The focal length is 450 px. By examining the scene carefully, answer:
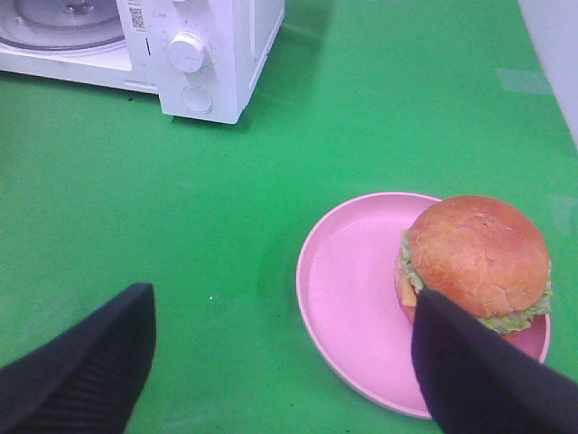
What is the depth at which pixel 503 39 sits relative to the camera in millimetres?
702

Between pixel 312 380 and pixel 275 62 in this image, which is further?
pixel 275 62

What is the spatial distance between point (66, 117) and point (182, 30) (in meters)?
0.20

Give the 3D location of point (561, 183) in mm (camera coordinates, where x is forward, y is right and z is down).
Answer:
(497, 296, -18)

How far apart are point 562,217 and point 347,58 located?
35.3cm

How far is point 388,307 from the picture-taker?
1.247ft

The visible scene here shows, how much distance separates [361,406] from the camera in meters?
0.33

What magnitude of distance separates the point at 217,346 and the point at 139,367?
27.2 cm

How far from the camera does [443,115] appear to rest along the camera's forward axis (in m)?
0.57

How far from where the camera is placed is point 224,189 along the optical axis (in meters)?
0.48

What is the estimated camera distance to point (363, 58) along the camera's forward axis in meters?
0.66

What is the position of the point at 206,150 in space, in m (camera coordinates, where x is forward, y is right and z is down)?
(0.518, -0.095, -0.057)

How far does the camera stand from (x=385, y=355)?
352 millimetres

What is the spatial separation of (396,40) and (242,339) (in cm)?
52.4

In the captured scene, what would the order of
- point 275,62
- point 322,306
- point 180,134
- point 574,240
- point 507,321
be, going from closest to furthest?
1. point 507,321
2. point 322,306
3. point 574,240
4. point 180,134
5. point 275,62

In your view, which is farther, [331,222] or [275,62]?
[275,62]

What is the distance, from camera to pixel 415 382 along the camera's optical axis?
33.9 centimetres
